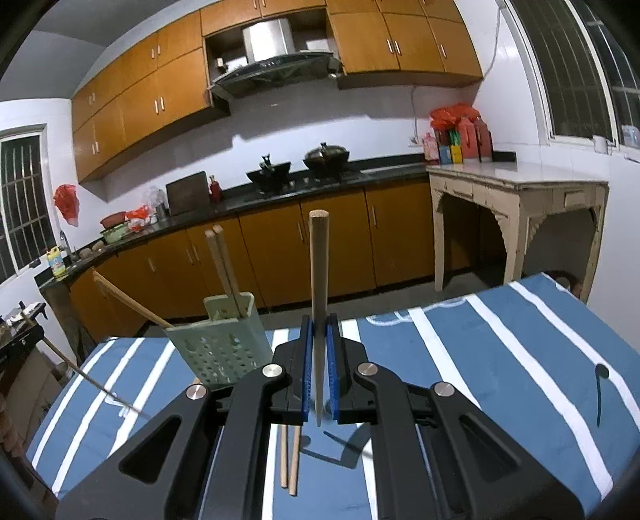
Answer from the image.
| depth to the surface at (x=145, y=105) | 124.9 cm |
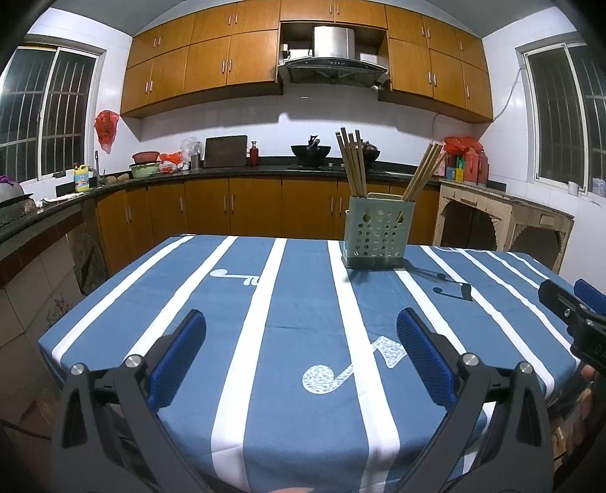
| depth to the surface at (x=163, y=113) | 186.4 cm |
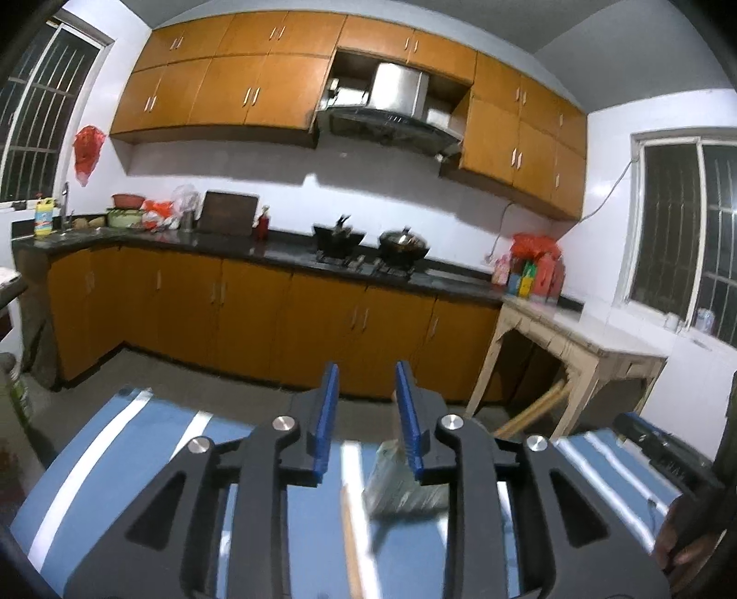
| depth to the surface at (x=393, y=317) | 148.8 cm |
